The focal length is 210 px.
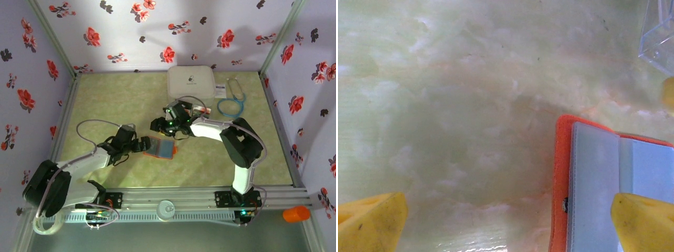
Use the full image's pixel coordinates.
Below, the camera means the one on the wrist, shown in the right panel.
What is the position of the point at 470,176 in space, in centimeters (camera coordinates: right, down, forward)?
(-2.2, 3.1, 12.6)

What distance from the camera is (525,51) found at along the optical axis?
150 millimetres

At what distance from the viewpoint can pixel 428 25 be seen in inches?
5.07

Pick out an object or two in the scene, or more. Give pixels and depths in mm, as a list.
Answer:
- card holder (595, 178): 123 mm

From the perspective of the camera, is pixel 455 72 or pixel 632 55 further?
pixel 632 55

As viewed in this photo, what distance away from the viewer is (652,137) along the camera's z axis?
18.3 cm

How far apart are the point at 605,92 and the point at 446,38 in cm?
13.1

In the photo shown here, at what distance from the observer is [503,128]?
13.7cm

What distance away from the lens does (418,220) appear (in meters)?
0.11

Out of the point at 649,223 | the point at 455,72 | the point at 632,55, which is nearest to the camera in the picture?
the point at 649,223

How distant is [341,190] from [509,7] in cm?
15.4

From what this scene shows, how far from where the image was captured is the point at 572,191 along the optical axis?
4.43 inches

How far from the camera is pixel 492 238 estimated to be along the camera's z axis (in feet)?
0.41

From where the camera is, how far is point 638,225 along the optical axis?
0.08 meters

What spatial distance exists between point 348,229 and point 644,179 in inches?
7.27

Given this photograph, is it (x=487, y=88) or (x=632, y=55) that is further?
(x=632, y=55)

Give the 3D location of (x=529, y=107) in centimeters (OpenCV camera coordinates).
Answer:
(1.6, -1.3, 14.5)
